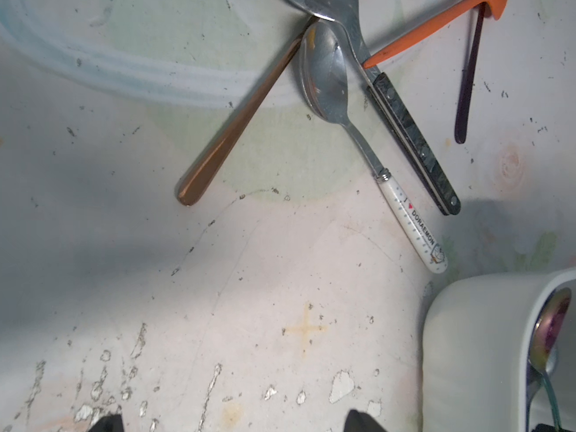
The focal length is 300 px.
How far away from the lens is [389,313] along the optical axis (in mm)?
218

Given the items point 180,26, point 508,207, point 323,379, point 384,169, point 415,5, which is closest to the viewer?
point 180,26

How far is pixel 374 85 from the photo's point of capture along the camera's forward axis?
0.202 meters

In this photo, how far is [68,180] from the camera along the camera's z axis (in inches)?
4.61

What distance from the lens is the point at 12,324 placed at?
0.103m

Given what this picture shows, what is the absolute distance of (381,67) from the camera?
0.218 m

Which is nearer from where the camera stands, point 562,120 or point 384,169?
point 384,169

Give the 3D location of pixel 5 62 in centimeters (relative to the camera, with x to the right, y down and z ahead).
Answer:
(-11.4, -5.9, 10.7)

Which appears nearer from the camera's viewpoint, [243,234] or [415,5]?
[243,234]

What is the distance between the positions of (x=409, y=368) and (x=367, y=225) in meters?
0.105

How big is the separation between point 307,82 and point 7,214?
0.157 meters

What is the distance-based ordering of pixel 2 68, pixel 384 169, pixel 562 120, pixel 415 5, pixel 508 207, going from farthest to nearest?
pixel 562 120
pixel 508 207
pixel 415 5
pixel 384 169
pixel 2 68

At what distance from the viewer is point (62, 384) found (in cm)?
11.2

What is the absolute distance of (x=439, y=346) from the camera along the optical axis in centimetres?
21.6

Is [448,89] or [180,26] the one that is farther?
[448,89]

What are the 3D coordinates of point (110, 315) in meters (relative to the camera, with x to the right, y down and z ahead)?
(-0.083, 0.043, 0.124)

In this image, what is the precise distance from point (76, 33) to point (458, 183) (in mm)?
265

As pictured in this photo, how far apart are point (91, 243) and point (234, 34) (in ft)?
0.404

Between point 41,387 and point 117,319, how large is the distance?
4.0cm

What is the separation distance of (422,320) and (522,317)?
6.5 centimetres

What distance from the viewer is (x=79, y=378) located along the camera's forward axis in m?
0.116

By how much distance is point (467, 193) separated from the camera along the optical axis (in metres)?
0.266

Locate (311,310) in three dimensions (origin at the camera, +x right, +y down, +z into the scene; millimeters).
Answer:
(13, 55, 184)
